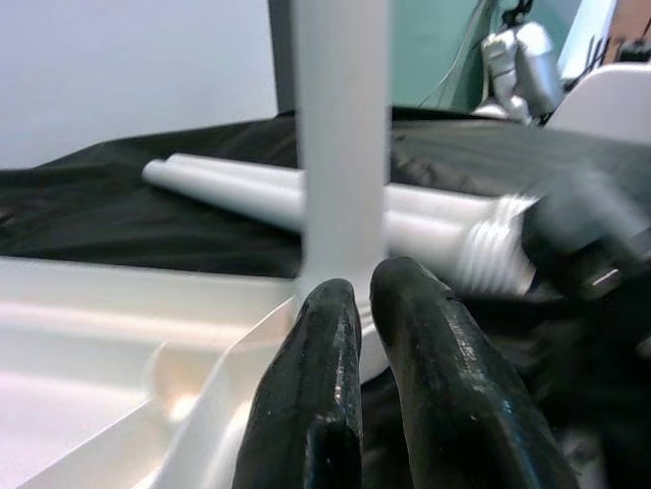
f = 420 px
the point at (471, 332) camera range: 67 mm
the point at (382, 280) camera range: 91 mm
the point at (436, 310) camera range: 72 mm
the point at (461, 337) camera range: 66 mm
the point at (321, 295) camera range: 86 mm
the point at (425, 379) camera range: 62 mm
